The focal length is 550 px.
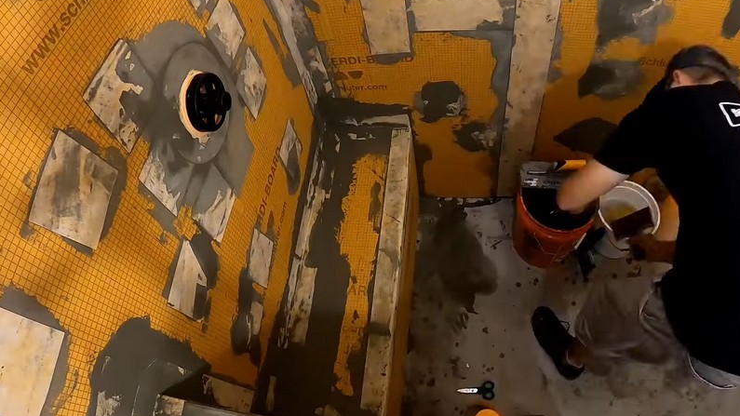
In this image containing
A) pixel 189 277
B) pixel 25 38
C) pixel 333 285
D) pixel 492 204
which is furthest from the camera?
pixel 492 204

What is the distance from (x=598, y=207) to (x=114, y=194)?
1525 mm

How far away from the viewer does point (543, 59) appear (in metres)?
1.57

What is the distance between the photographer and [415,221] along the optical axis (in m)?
2.12

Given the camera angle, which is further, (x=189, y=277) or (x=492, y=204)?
(x=492, y=204)

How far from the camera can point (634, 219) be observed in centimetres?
181

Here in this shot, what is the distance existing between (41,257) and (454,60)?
1.22 meters

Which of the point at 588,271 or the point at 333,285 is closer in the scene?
the point at 333,285

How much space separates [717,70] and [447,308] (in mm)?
1192

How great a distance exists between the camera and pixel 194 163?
1.06 m

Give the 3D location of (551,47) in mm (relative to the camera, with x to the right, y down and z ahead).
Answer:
(512, -451, 1531)

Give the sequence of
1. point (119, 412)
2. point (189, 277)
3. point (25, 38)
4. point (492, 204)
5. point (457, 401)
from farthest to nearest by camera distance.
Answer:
1. point (492, 204)
2. point (457, 401)
3. point (189, 277)
4. point (119, 412)
5. point (25, 38)

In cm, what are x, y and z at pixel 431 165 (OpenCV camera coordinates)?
(23, -16, 205)

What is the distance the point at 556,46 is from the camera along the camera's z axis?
5.01ft

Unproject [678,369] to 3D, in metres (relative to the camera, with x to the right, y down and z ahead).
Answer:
(1.06, 0.55, 1.87)

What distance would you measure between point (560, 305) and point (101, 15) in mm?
1782

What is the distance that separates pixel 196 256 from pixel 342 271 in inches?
20.2

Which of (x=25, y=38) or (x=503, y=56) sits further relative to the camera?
(x=503, y=56)

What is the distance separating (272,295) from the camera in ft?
4.65

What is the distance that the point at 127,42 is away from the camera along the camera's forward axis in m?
0.88

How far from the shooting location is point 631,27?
1.46 meters

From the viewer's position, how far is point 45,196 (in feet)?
2.42

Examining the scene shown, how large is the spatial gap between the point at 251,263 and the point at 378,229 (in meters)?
0.41
